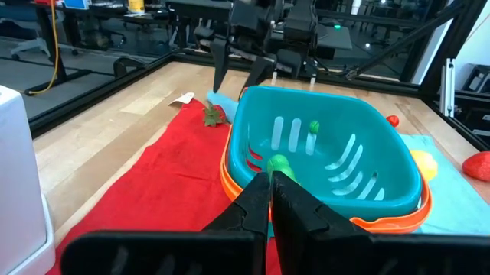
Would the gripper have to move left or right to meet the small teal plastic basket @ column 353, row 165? Right, that's it.
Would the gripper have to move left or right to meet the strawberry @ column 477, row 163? Right, that's it.
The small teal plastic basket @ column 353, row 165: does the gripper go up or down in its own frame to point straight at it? Shift down.
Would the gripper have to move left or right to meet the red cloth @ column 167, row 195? Left, that's it.
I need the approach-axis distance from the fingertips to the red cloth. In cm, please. Something like 14 cm.
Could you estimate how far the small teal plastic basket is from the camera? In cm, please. Somewhere near 31 cm.
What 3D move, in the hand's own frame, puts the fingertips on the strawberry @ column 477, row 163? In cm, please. Shift 33 cm to the right, 10 cm down and 23 cm forward.
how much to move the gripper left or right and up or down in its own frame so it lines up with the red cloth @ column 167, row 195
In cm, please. Aligning the claw with the red cloth @ column 167, row 195 in the gripper's frame takes 10 cm to the left and 10 cm down.
